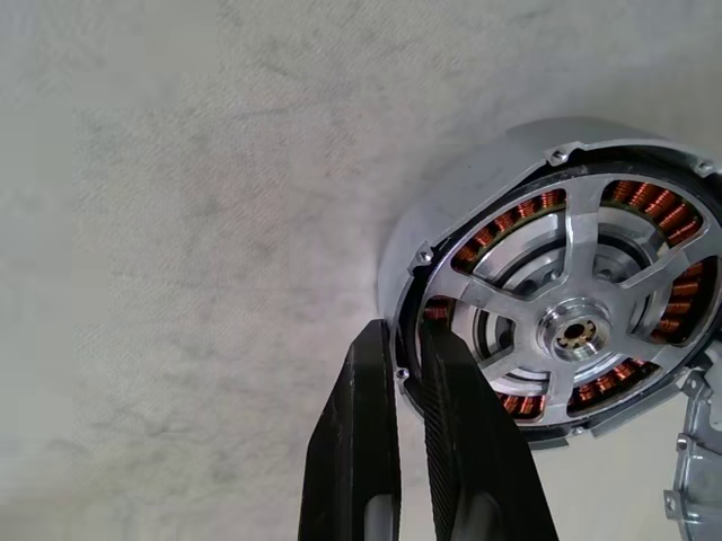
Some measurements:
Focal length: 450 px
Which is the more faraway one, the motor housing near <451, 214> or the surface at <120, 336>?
The surface at <120, 336>.

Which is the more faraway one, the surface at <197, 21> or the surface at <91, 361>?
The surface at <91, 361>.

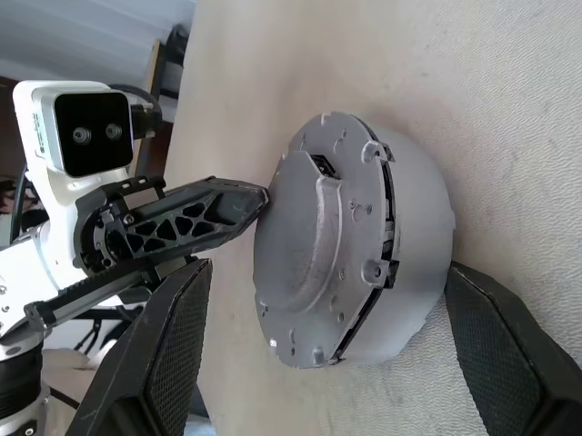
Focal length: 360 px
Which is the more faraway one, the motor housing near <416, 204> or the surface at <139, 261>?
The surface at <139, 261>.

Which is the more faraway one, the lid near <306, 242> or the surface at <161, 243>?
The surface at <161, 243>.

